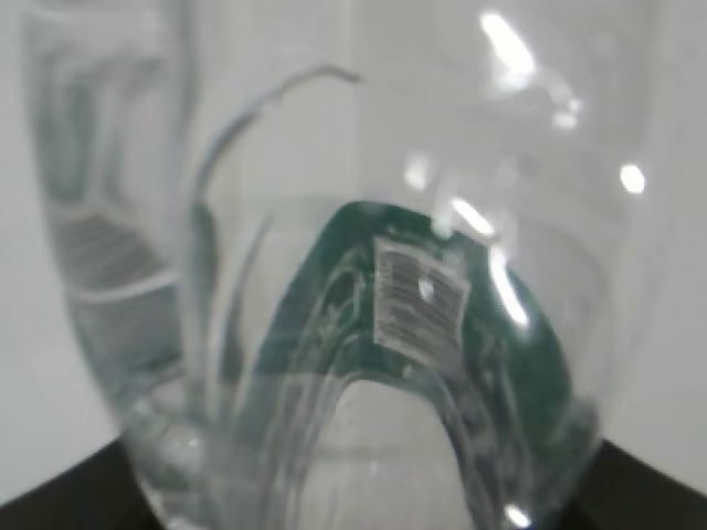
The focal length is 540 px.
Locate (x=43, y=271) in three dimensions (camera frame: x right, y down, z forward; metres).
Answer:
(-0.177, 0.014, 0.310)

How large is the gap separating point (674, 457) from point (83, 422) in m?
0.369

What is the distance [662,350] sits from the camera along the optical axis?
0.335 meters

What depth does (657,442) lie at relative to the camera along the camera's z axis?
32.3 cm

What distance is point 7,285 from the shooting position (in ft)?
0.938

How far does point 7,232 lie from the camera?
0.927ft

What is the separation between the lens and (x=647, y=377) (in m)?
0.333

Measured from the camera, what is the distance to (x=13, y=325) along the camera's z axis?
0.293 meters

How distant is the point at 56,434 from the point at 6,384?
0.061m

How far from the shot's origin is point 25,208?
0.962 ft

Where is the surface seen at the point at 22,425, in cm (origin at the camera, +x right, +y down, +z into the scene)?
(-18.8, 10.1, 30.7)

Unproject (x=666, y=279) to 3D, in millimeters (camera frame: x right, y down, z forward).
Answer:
(196, 22, 345)

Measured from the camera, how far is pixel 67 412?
1.128ft

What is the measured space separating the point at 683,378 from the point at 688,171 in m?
0.132

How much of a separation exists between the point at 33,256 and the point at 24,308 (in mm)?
29

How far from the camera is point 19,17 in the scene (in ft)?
0.899
